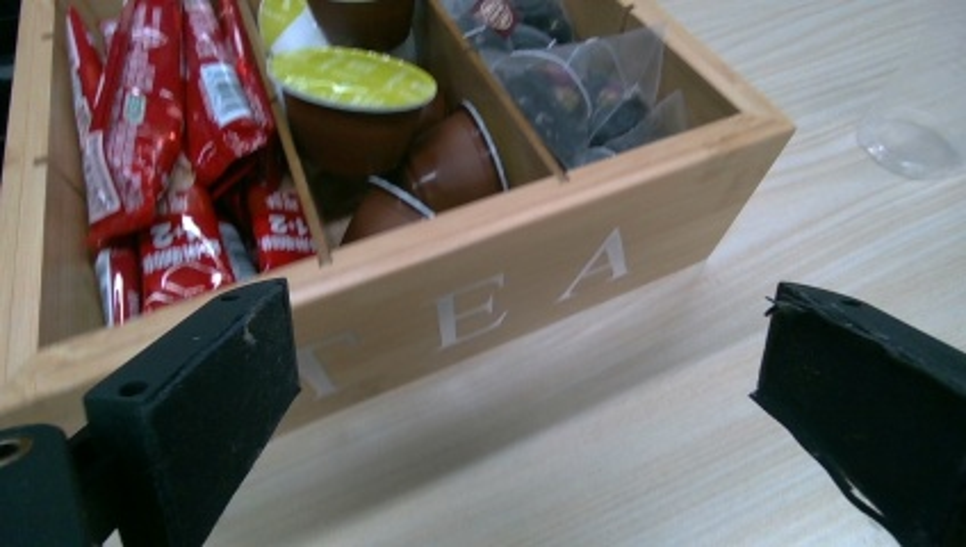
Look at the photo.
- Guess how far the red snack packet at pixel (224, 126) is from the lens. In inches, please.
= 6.3
